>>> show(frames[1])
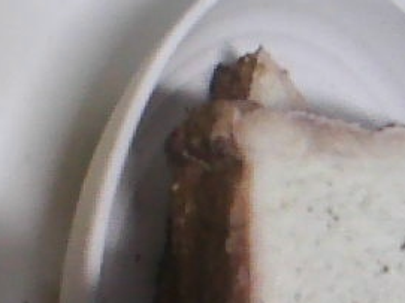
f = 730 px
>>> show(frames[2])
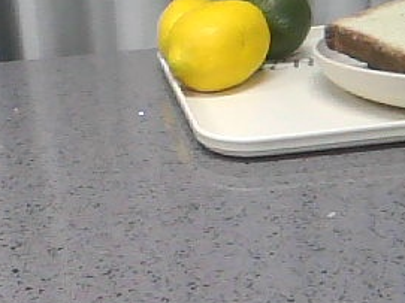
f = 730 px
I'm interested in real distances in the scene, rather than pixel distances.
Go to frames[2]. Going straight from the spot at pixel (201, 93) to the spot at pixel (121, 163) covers 13.7 cm.
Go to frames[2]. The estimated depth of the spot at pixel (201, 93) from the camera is 54.9 cm.
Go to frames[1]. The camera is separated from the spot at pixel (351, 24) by 23.2 cm.
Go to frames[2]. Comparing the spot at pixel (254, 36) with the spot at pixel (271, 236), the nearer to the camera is the spot at pixel (271, 236).
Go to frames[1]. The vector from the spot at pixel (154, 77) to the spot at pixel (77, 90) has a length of 2.5 cm.
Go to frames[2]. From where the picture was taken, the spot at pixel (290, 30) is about 59.6 cm away.
